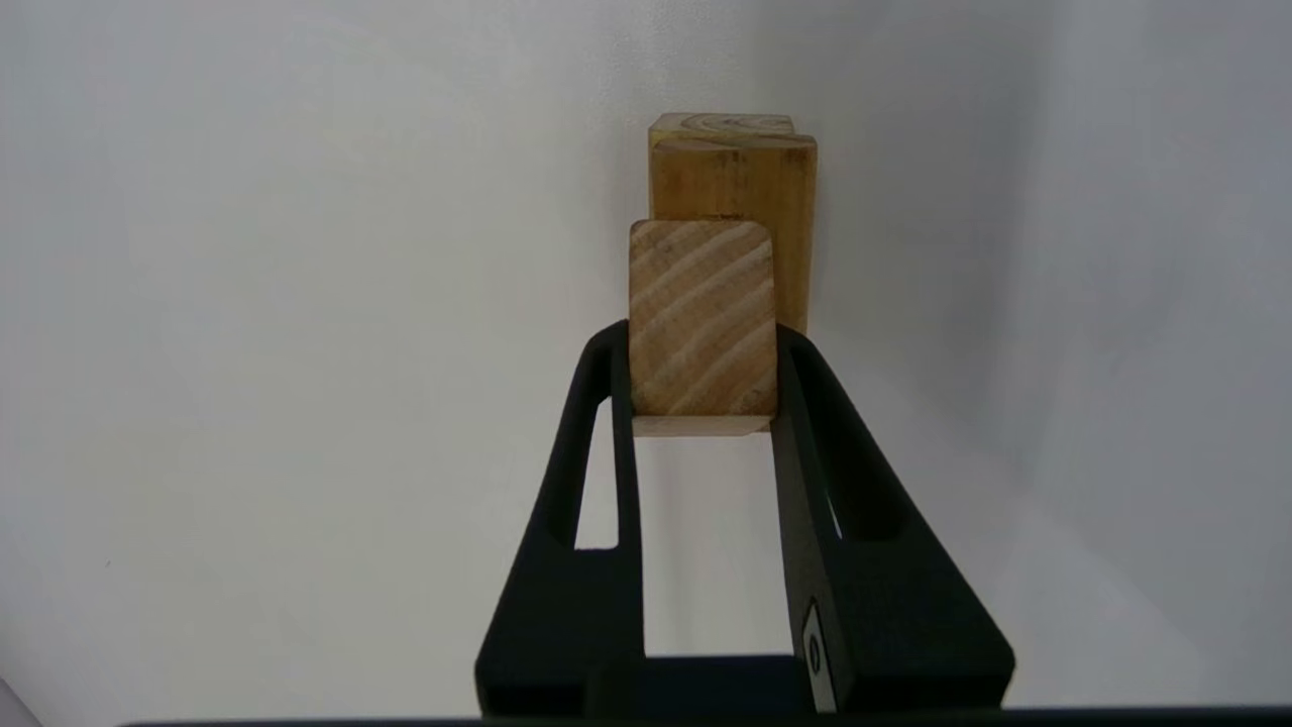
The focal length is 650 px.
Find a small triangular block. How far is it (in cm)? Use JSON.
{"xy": [703, 317], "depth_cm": 10.7}
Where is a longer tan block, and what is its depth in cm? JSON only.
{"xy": [732, 201], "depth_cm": 11.1}
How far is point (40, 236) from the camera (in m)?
0.195
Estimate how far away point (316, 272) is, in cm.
18.7
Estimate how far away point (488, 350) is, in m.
0.191
